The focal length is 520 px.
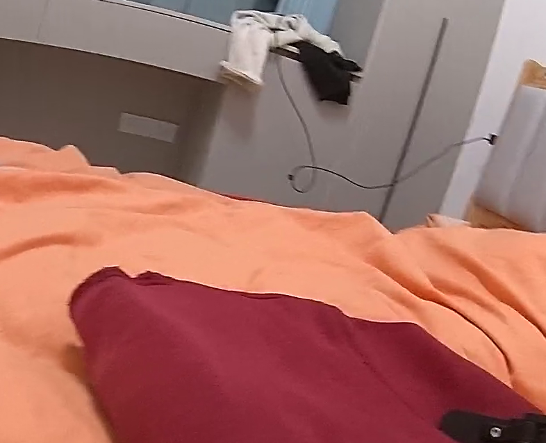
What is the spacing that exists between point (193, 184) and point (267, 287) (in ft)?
4.984

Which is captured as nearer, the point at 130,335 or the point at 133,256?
the point at 130,335

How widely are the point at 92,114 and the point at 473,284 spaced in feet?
6.347

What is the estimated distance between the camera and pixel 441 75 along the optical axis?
79.23 inches

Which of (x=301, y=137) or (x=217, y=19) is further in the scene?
(x=217, y=19)

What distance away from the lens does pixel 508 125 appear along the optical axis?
1539mm

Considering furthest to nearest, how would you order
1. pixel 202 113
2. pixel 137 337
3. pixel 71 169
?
pixel 202 113
pixel 71 169
pixel 137 337

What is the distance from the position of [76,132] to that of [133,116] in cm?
25.8

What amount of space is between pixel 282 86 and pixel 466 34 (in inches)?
33.82

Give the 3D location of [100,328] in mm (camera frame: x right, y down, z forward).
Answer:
(-85, 51, 243)

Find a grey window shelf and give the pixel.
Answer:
(42, 18)

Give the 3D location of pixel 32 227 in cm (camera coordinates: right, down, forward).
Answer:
(-19.9, -0.1, 40.5)

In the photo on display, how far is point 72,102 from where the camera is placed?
2.113m

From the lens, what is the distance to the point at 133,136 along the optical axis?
2.236 m

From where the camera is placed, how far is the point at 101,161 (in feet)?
7.279

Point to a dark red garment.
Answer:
(265,400)

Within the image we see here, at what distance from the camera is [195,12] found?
2.495m

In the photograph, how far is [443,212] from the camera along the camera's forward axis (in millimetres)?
2129

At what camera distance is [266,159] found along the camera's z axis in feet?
6.181
